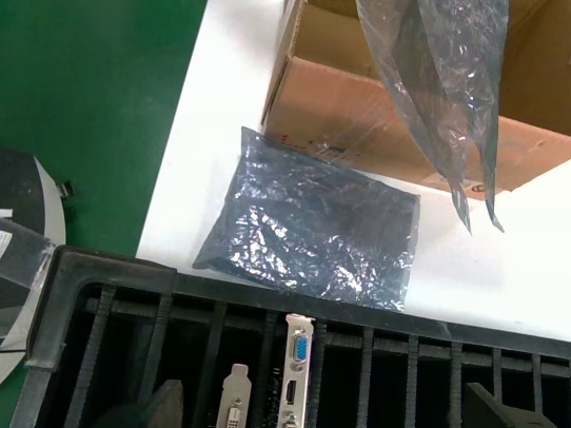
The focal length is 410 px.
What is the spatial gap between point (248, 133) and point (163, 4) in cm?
110.9

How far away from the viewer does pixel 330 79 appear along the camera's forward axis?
1.174 feet

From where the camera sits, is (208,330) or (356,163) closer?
(208,330)

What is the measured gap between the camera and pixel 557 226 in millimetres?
556

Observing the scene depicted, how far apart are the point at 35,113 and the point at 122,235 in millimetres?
428

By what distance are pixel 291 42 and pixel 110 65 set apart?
3.505 ft

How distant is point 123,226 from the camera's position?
1.10 metres

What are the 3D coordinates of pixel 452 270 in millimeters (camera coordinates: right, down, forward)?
(204, 69, 497)

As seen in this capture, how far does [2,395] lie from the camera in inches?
36.80

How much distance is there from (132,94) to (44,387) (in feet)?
3.67

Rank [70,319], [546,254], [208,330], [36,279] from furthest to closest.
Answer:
1. [36,279]
2. [546,254]
3. [208,330]
4. [70,319]

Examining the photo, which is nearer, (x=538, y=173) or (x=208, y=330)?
(x=208, y=330)

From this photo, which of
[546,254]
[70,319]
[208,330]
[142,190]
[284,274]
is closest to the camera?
[70,319]

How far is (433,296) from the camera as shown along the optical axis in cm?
48.1

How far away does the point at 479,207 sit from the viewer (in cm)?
53.6

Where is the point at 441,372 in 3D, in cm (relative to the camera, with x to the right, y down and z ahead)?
(13.2, 13.4, 34.1)

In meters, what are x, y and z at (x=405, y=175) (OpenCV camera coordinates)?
(0.147, -0.047, 0.502)

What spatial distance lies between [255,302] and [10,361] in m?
0.75

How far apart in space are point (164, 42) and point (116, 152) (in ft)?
1.31

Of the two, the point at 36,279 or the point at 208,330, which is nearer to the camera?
the point at 208,330

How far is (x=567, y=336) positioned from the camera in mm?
506

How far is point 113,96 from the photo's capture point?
120.7 centimetres

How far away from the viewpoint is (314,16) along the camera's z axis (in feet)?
1.87
